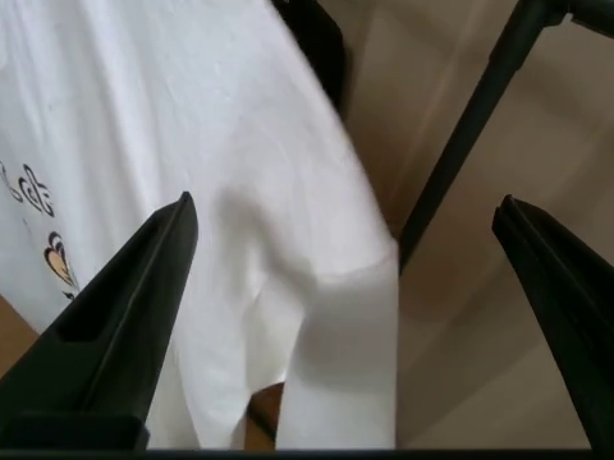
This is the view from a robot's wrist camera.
Q1. Give the range difference of point column 403, row 165 relative to point column 448, row 97. [cm] Leave out the unit.
A1. 11.8

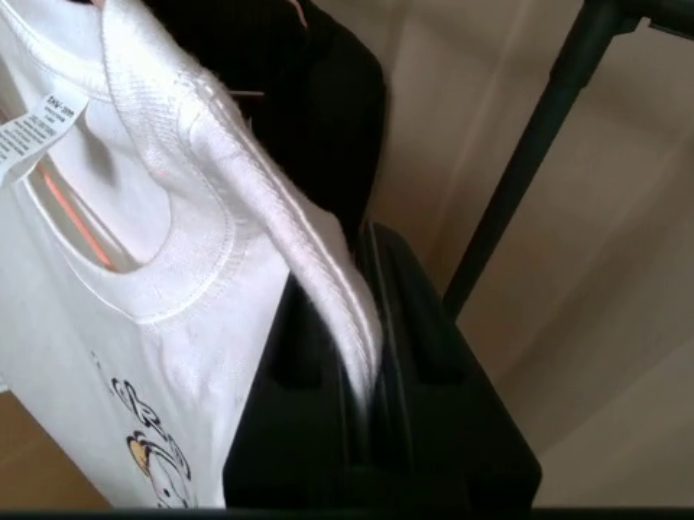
Q2. Give the range difference of point column 459, row 84 relative to point column 660, row 189. [cm] Leave out the unit.
A2. 9.9

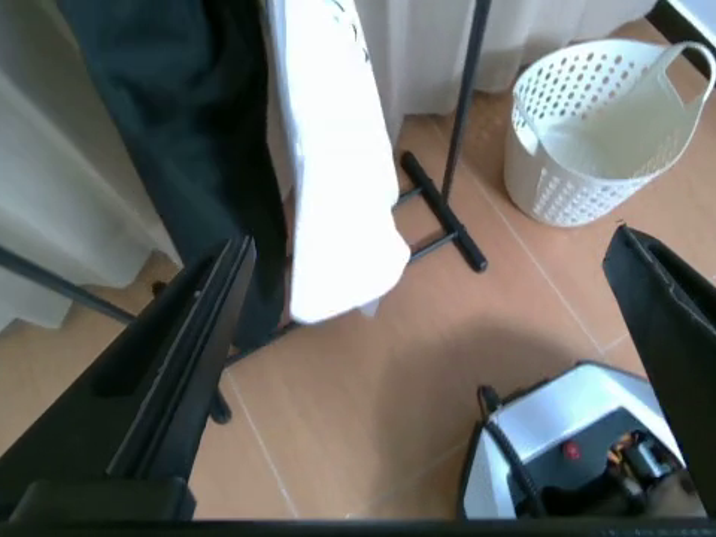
Q3. Give the range difference of point column 573, row 260 relative to point column 394, row 61. [cm] Leave out the unit.
A3. 18.4

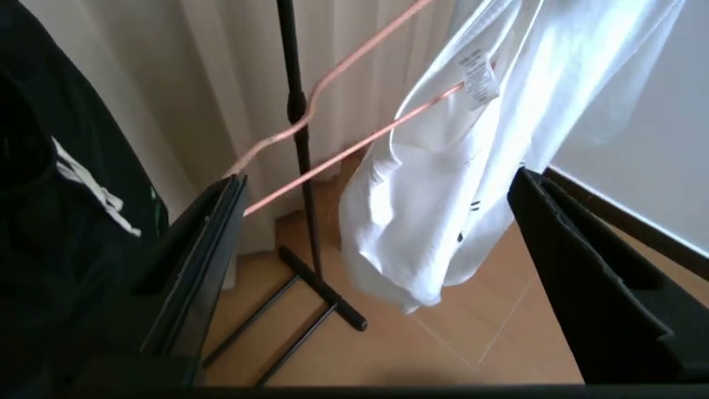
Q4. Give the range difference of point column 517, row 333 relative to point column 202, row 175. [cm] Leave out the unit.
A4. 28.0

